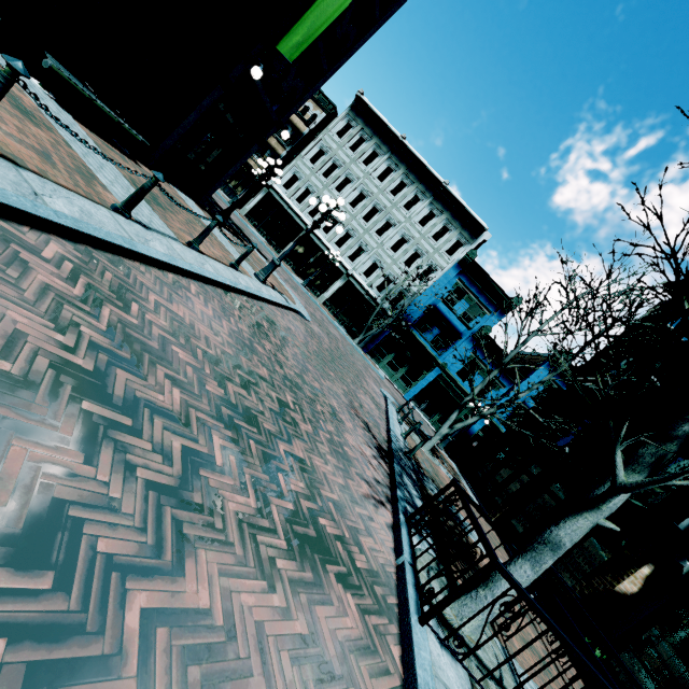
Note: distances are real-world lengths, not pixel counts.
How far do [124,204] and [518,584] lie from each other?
6.87 meters

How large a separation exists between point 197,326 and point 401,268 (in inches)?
968

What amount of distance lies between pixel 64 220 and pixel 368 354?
24.7 m

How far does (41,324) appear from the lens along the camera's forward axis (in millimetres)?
2529

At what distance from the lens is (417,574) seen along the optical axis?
4145 mm

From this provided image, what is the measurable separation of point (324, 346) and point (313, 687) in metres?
11.4

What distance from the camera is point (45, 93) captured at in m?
6.59

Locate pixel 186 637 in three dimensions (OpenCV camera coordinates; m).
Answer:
(-0.82, 1.52, 1.78)

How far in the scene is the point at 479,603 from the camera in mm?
4273

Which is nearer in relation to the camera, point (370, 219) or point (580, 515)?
point (580, 515)

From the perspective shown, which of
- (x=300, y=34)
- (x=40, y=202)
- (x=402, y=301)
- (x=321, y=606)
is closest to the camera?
(x=321, y=606)

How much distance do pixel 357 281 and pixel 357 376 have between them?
14.6 m

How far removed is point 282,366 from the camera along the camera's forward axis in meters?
6.74

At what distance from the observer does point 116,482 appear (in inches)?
82.5

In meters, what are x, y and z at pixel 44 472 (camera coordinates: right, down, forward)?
(-1.58, 0.67, 1.81)

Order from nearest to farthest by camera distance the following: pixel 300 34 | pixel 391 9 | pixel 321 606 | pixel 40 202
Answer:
pixel 321 606, pixel 40 202, pixel 300 34, pixel 391 9

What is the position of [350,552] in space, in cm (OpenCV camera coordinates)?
(6, 225, 371)

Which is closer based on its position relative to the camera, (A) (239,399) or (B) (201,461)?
(B) (201,461)

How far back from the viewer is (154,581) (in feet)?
6.08

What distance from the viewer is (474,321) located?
27.0 meters

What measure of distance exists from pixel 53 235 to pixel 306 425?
3.87m

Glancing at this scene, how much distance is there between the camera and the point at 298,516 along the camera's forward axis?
3.43 meters

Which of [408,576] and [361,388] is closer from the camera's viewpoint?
[408,576]
